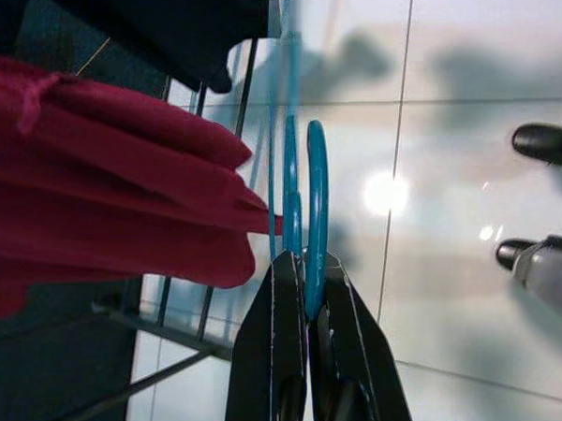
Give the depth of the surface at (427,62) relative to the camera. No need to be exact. Roughly 80 cm.
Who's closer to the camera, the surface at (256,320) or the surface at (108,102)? The surface at (256,320).
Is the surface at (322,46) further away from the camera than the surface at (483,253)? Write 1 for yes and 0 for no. 1
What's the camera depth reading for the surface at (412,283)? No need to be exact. Roughly 78 cm.
